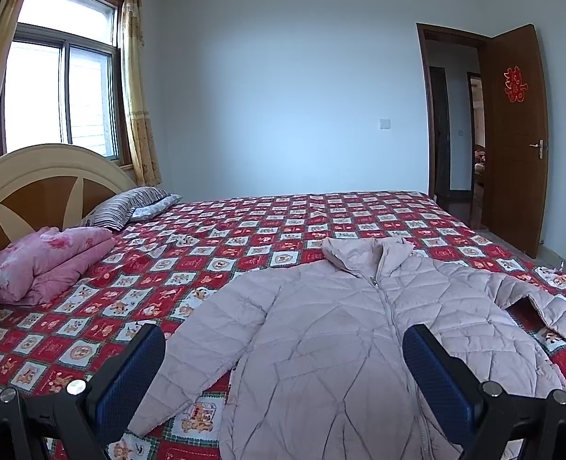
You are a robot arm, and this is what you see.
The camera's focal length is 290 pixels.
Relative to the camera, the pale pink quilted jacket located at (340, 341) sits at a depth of 39.5 centimetres.
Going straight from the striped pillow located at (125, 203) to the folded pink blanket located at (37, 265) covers 86.0 centimetres.
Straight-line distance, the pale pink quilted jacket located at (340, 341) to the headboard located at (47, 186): 155.2 centimetres.
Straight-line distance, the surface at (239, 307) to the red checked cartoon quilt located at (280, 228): 59.7 centimetres.
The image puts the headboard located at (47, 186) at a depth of 110.9 centimetres.
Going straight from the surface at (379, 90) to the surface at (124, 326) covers 257.6 centimetres.
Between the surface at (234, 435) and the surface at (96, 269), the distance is 85.0 centimetres.
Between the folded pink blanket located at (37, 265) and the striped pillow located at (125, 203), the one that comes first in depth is the folded pink blanket.
